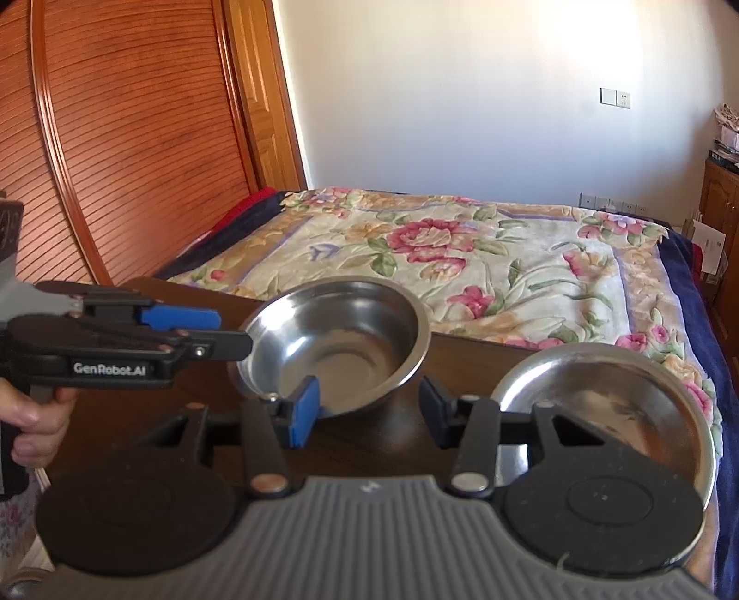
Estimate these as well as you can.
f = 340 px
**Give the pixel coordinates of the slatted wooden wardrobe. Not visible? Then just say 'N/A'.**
(139, 139)

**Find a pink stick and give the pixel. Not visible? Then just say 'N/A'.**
N/A

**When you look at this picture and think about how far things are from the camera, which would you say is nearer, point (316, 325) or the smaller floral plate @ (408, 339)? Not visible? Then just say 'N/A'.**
N/A

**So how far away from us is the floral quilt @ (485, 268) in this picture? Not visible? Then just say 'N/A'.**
81.1 cm

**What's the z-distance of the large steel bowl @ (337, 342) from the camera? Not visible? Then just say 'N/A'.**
20.0 cm

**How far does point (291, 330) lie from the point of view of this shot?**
20.3 cm

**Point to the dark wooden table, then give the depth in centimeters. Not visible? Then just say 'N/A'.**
(370, 443), 18.7 cm

